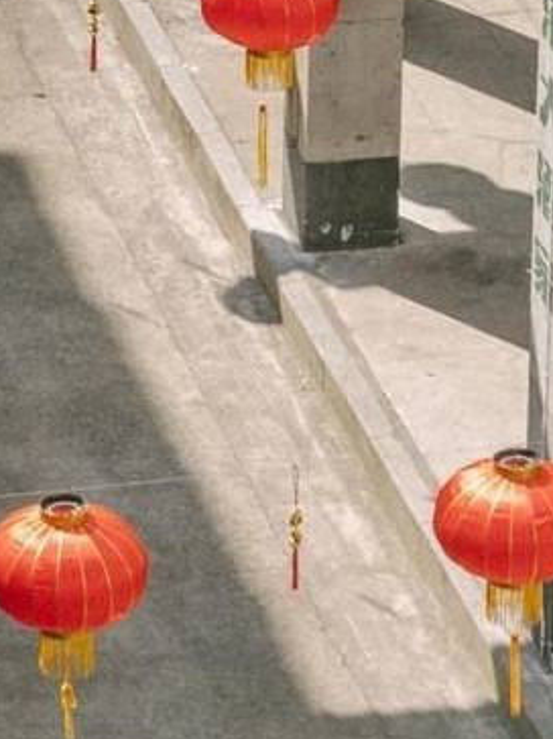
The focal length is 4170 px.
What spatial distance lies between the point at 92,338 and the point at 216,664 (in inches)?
180

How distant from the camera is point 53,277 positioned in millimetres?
30508

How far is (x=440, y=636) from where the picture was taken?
26078mm

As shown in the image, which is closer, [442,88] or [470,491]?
[470,491]

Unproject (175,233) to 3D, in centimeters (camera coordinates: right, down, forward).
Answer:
(-76, -102, 3140)

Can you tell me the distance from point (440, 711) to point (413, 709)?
0.16m

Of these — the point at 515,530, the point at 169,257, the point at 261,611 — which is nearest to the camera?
the point at 515,530

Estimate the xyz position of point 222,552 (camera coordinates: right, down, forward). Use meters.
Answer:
(-0.35, 1.18, 26.99)

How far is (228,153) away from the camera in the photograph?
1255 inches

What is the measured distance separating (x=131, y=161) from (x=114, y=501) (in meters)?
5.46

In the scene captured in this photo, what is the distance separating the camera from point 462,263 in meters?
30.3

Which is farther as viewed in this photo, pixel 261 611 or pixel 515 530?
pixel 261 611

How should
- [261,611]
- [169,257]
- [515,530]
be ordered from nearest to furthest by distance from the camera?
[515,530], [261,611], [169,257]

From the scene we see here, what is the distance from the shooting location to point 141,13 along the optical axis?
112 feet

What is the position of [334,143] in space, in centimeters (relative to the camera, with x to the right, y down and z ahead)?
(42, -164, 3039)

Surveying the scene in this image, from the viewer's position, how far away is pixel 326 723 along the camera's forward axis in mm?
25090

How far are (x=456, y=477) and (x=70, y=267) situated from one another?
28.4ft

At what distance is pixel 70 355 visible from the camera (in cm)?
2942

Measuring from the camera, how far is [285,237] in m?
30.7

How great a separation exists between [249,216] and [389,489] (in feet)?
14.0

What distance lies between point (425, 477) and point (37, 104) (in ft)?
23.5

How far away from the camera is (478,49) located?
111 ft

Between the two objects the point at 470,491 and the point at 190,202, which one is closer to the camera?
the point at 470,491
